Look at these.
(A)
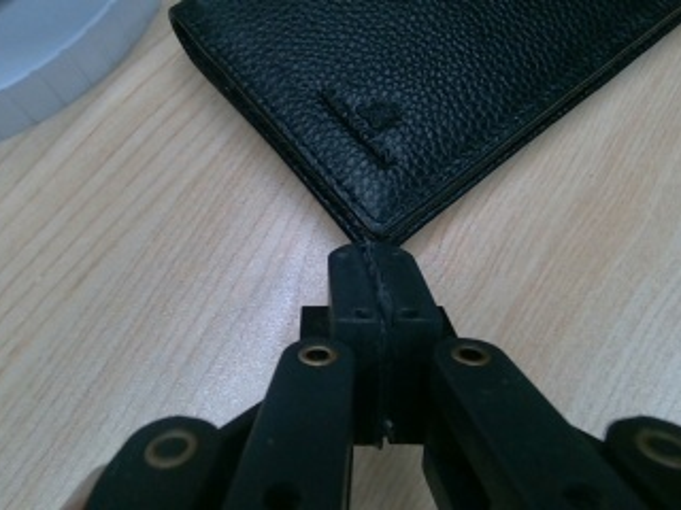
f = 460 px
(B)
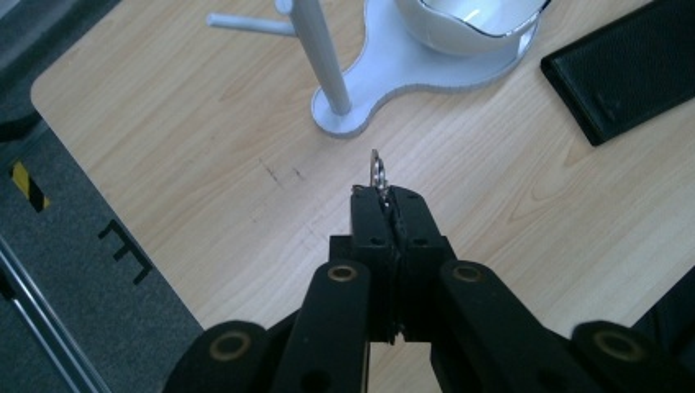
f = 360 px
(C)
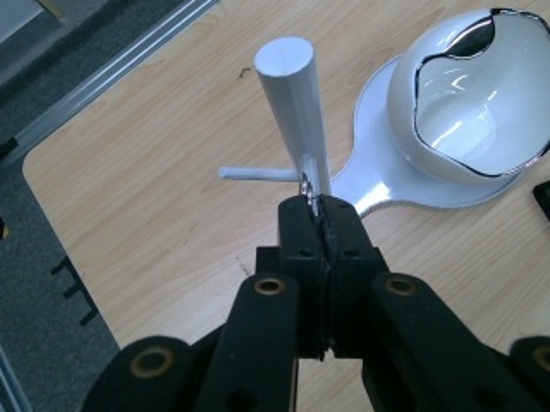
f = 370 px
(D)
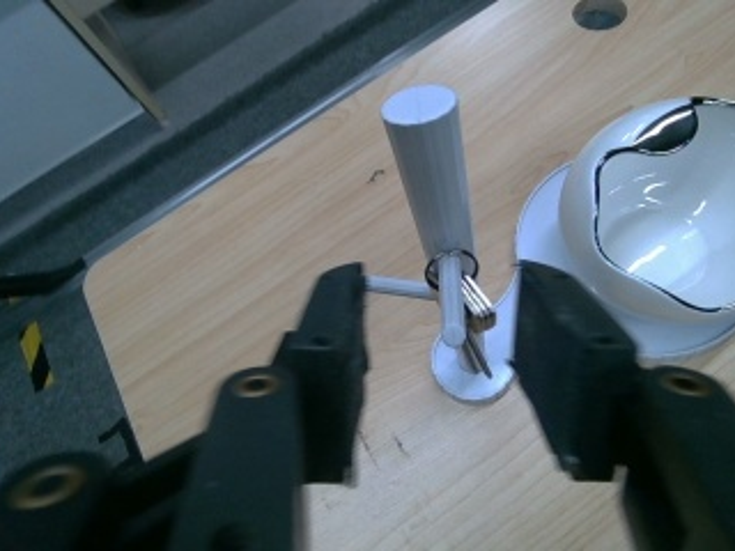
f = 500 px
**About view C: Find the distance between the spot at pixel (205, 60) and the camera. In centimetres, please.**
Approximately 42.9 centimetres.

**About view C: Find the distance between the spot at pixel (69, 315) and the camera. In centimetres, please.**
Approximately 106.4 centimetres.

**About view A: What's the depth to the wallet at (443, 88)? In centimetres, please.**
Approximately 12.2 centimetres.

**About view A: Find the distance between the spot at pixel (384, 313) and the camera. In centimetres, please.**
Approximately 8.0 centimetres.

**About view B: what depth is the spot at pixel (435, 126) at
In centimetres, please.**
Approximately 33.9 centimetres.

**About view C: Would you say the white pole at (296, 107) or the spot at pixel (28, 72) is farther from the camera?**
The spot at pixel (28, 72).

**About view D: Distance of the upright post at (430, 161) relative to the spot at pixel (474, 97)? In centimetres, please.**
Approximately 34.8 centimetres.

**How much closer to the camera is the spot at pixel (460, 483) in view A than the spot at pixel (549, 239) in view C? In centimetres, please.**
26.1 centimetres.

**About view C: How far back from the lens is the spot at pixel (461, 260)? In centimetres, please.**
Approximately 33.7 centimetres.

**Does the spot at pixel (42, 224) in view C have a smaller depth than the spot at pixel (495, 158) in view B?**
No.

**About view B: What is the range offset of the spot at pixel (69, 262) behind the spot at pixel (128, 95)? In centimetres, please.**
Approximately 67.1 centimetres.

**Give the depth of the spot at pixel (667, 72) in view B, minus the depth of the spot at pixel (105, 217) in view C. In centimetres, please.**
-10.2 centimetres.

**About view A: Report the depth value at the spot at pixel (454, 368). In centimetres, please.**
Approximately 7.0 centimetres.

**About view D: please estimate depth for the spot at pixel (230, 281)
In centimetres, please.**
Approximately 43.0 centimetres.

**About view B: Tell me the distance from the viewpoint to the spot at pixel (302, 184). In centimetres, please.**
Approximately 34.7 centimetres.

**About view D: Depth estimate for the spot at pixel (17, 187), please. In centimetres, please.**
Approximately 136.3 centimetres.

